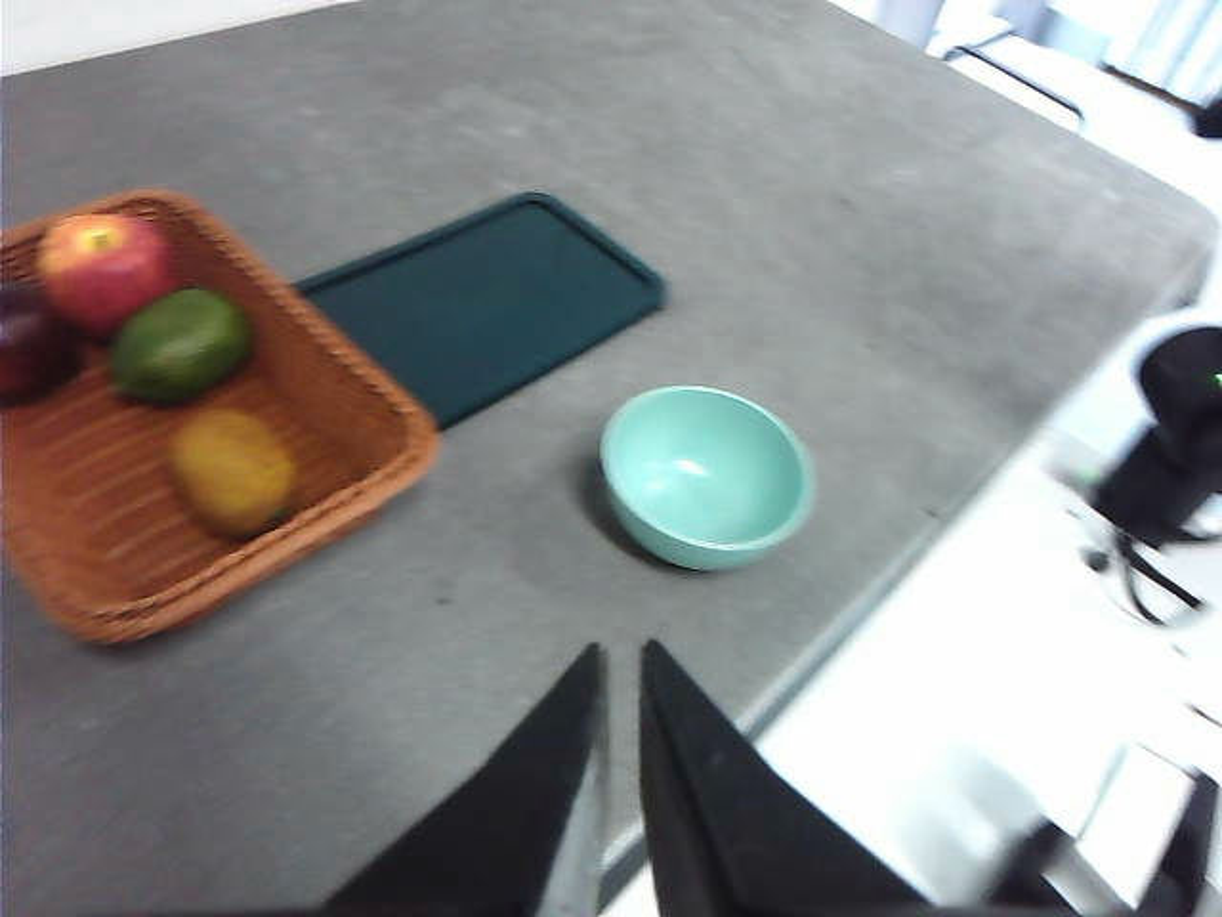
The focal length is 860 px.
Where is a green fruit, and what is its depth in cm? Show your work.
Position in the image: (182, 342)
Opposite edges: (151, 304), (205, 391)
Apparent span = sqrt((205 - 151)^2 + (391 - 304)^2) = 102 px
Real span: about 5.5 cm
Depth = focal length * real span / apparent span = 860 * 5.5 / 102 = 46.4 cm
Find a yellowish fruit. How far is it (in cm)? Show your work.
Position in the image: (235, 472)
Opposite edges: (192, 507), (273, 432)
Apparent span = sqrt((273 - 192)^2 + (507 - 432)^2) = 110 px
Real span: about 5.4 cm
Depth = focal length * real span / apparent span = 860 * 5.4 / 110 = 42.2 cm
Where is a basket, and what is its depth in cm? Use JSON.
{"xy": [365, 430], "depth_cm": 48.5}
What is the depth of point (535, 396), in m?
0.58
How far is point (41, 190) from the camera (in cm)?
63.8
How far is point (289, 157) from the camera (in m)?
0.71
